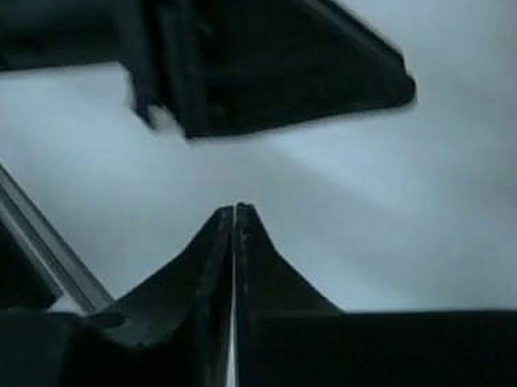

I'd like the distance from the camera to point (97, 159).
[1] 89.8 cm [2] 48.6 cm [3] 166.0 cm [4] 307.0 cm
[2] 48.6 cm

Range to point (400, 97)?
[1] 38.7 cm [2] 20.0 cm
[2] 20.0 cm

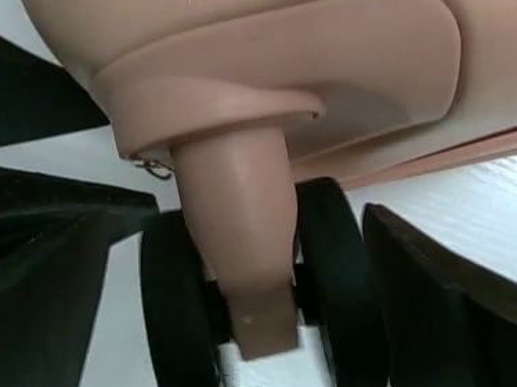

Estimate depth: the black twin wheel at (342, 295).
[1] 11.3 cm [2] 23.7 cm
[1] 11.3 cm

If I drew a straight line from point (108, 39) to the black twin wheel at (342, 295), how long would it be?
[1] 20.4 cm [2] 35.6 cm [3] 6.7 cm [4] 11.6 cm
[3] 6.7 cm

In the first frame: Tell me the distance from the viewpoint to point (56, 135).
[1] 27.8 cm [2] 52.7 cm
[2] 52.7 cm

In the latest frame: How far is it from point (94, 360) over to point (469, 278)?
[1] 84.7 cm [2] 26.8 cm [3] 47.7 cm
[2] 26.8 cm

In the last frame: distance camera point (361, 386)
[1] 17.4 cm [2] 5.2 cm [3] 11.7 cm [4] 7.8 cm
[3] 11.7 cm

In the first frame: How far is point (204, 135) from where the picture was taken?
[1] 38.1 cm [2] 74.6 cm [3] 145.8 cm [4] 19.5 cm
[4] 19.5 cm

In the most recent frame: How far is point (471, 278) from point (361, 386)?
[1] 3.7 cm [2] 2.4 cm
[1] 3.7 cm

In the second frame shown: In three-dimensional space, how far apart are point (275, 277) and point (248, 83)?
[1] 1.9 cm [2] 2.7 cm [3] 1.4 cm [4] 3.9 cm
[4] 3.9 cm

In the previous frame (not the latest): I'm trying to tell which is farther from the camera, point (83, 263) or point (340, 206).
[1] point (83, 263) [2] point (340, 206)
[1] point (83, 263)

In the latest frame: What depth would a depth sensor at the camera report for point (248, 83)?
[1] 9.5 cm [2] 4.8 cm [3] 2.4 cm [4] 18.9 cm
[1] 9.5 cm

